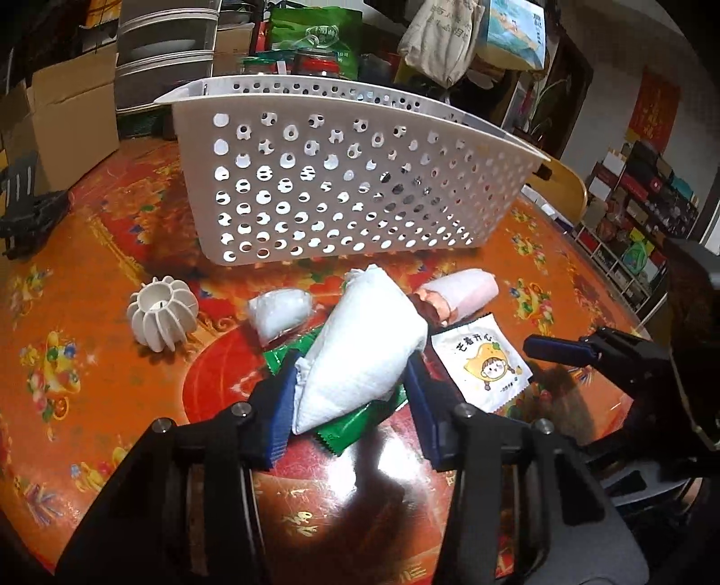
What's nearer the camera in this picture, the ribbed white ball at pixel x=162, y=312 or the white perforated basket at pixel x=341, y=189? The ribbed white ball
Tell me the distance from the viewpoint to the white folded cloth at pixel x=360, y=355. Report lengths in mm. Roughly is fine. ~109 mm
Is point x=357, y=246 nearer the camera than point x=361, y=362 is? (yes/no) No
